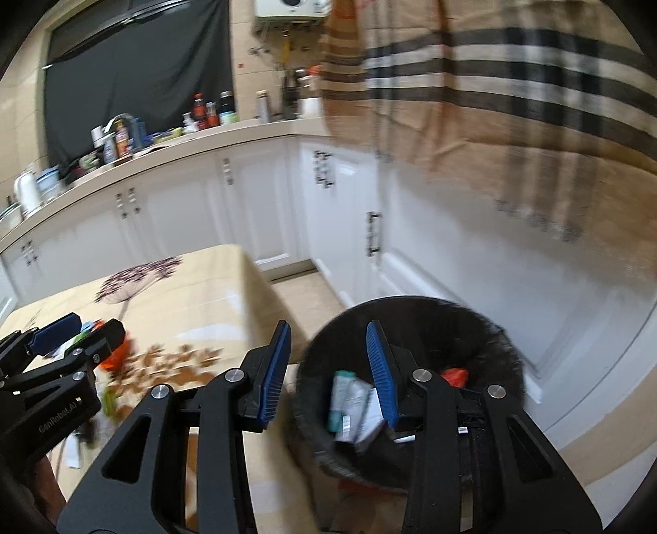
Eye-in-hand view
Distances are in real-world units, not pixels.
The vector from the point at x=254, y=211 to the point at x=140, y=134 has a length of 96 centimetres.
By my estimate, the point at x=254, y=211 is 109 centimetres from the camera.
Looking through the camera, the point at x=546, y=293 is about 23 centimetres away.
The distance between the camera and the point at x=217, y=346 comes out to 21 centimetres.
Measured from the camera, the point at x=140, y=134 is 104 centimetres away.
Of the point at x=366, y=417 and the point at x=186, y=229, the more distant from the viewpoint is the point at x=186, y=229.
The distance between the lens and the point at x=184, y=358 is 19 centimetres.
